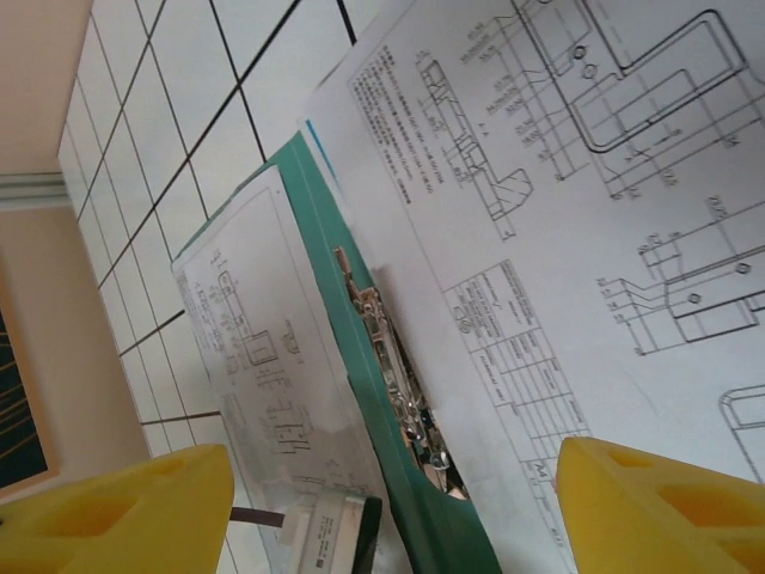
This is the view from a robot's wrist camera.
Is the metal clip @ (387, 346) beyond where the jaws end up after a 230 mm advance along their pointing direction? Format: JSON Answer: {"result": false}
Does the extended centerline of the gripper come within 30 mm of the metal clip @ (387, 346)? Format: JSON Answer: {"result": false}
